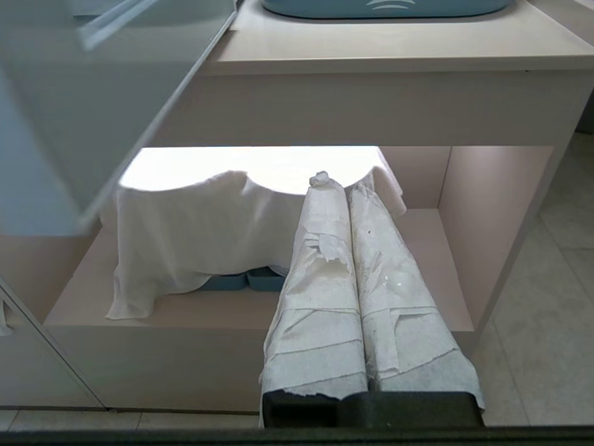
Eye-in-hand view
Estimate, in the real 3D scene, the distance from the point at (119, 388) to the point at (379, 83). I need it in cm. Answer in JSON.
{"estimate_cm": 91.2}

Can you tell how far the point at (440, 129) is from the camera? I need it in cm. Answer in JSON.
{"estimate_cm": 46.7}

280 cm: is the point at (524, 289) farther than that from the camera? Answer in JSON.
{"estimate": false}

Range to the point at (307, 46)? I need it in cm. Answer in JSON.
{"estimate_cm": 44.3}

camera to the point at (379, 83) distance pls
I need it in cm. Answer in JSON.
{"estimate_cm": 43.0}

